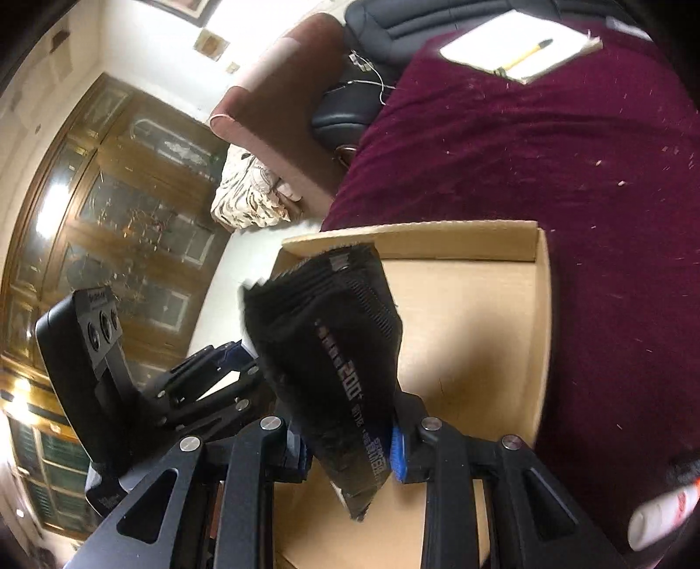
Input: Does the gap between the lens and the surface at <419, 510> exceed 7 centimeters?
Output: Yes
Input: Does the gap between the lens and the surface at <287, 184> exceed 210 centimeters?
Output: No
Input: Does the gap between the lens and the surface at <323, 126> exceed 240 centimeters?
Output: No
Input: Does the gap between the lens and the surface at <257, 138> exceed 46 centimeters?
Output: Yes
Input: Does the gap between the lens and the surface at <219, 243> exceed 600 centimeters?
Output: No
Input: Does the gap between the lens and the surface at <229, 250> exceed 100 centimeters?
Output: Yes
